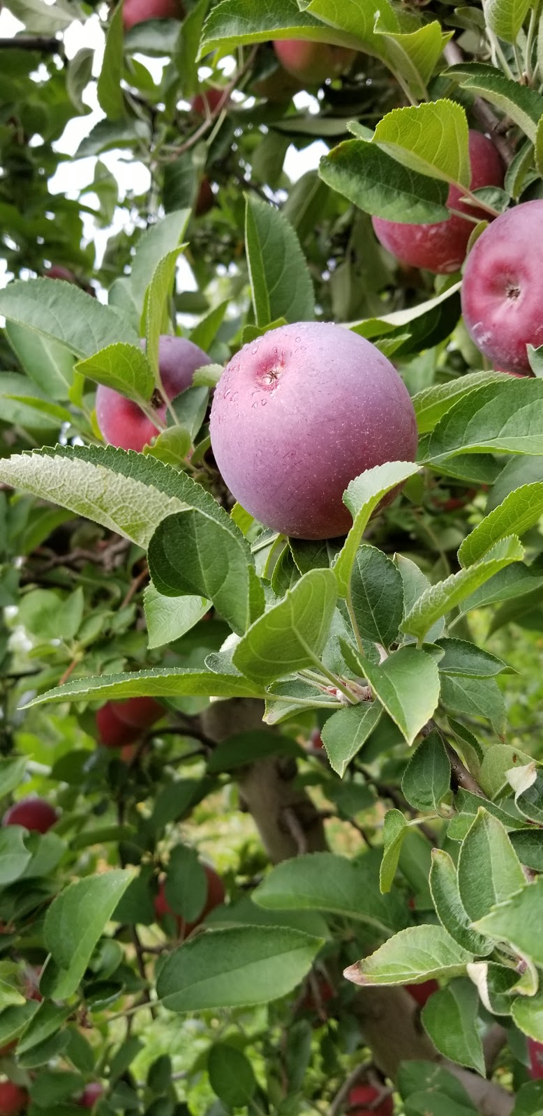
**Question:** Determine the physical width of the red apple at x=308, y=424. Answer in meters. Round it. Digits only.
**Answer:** 0.07

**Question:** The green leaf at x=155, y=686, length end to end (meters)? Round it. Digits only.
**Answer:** 0.08

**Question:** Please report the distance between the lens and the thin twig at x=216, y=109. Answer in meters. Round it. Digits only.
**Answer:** 0.78

